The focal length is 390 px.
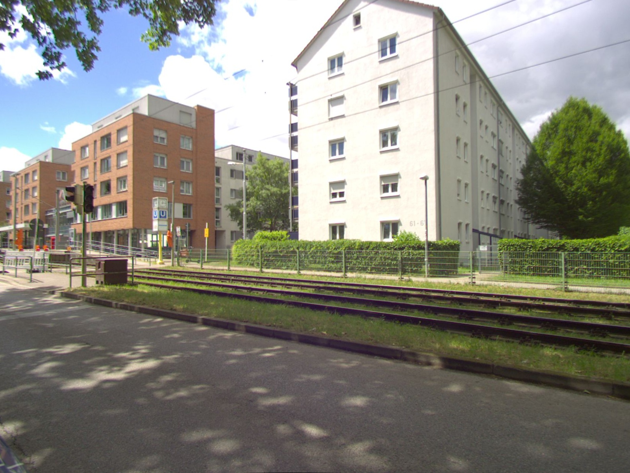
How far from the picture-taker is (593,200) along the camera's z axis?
112ft

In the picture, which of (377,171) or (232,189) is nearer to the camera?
(377,171)

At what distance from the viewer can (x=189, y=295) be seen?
10.4 metres

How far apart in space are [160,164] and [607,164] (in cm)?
4317

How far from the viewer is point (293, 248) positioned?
66.1 feet

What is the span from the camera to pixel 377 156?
24.5 m

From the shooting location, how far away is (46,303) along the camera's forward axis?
9.10m

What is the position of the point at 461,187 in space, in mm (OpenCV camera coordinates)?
(9787, -3227, 26822)

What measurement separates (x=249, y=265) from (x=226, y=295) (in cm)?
1187

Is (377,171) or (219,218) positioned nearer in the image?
(377,171)

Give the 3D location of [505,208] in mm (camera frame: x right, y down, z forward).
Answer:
(18309, -2638, 38924)

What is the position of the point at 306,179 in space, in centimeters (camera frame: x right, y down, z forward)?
(-64, -388, 2762)

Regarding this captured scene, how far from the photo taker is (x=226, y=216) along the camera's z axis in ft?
177

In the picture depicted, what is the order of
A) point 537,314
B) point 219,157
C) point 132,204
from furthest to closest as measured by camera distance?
1. point 219,157
2. point 132,204
3. point 537,314

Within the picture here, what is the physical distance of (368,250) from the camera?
17454mm

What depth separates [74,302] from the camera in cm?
906

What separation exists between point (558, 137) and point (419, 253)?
81.1ft

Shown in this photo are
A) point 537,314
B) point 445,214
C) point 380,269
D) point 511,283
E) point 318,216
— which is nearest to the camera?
point 537,314

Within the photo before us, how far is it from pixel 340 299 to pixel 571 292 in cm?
632

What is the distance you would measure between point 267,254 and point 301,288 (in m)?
8.48

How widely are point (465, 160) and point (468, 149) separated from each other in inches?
55.2

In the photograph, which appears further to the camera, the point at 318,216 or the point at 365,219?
the point at 318,216

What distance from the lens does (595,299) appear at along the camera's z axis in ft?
31.9
